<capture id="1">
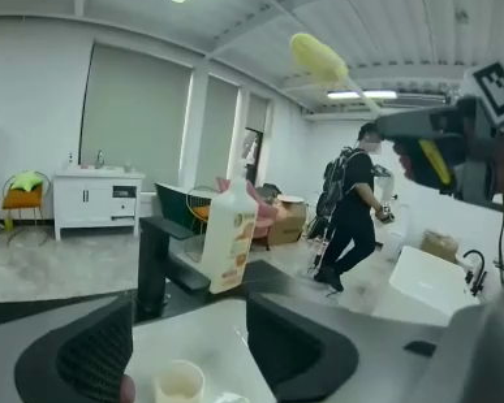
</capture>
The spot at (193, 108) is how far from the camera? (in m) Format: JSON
{"value_m": 2.79}
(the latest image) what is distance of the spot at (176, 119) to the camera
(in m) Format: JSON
{"value_m": 2.73}
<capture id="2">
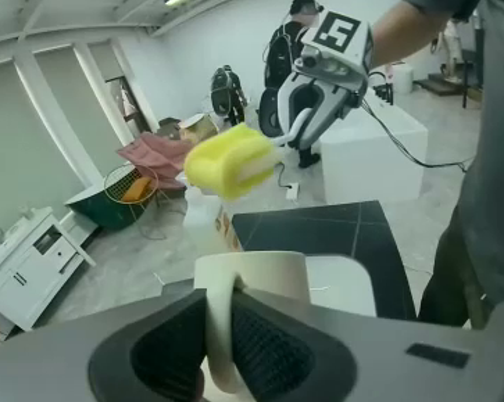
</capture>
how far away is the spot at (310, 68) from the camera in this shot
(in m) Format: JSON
{"value_m": 0.26}
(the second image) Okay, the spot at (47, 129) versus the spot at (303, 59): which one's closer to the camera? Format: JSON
{"value": "spot at (303, 59)"}
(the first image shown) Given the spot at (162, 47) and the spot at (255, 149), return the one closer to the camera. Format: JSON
{"value": "spot at (162, 47)"}
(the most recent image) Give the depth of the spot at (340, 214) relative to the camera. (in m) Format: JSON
{"value_m": 0.62}
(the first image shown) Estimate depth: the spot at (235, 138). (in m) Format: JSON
{"value_m": 3.58}
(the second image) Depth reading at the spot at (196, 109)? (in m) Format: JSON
{"value_m": 4.66}
